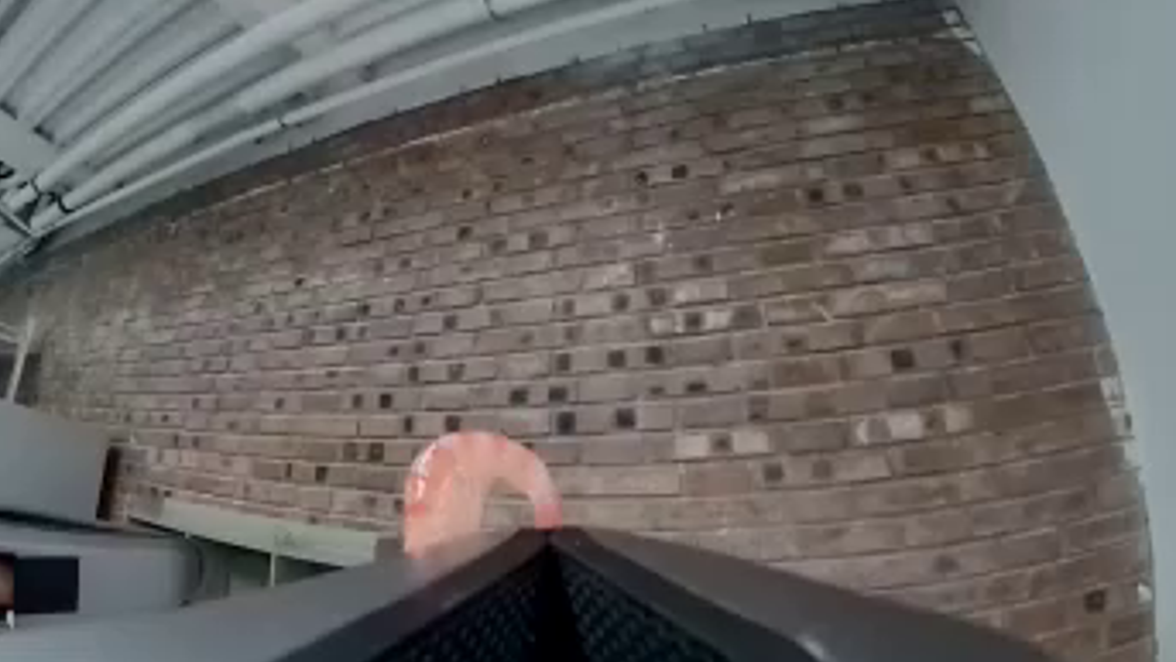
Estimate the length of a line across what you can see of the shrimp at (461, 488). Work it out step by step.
Real span: about 3.6 cm
Opposite edges: (407, 500), (548, 471)
Span in pixels = sqrt((548 - 407)^2 + (500 - 471)^2) = 144 px
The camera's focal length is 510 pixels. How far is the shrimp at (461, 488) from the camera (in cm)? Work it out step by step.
Distance = focal length * real span / span in pixels = 510 * 3.6 / 144 = 12.8 cm
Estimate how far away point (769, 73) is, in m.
1.138
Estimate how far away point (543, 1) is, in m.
1.147
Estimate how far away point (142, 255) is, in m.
1.774
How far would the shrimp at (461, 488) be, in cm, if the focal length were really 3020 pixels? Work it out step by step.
Distance = focal length * real span / span in pixels = 3020 * 3.6 / 144 = 75.5 cm
